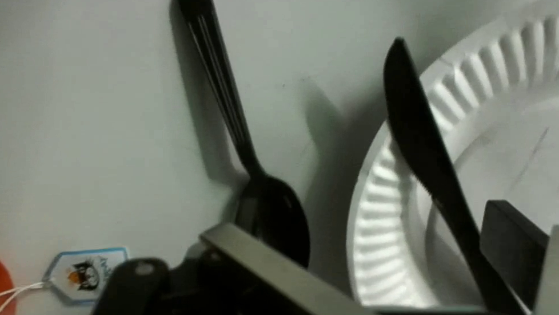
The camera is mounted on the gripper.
The black spoon near <241, 138> to the white tag near <87, 276>, how far?
Answer:
around 4.9 inches
Let me know the depth of the white tag near <87, 276>.
Answer:
around 9.8 inches
Need depth of the black spoon near <241, 138> from the camera.
Answer:
around 8.5 inches
So how far away from us is point <495, 59> in this picture?
Answer:
around 7.1 inches
Depth of point <244, 90> from the viewer?
Answer:
around 8.5 inches
Does point <431, 22> lie farther from the camera than point <155, 281>? True or false?
Answer:
true
is point <541, 195> more distant from the lens than point <240, 270>
True or false?
Answer:
true
depth from camera for point <168, 32>
Answer:
around 8.5 inches
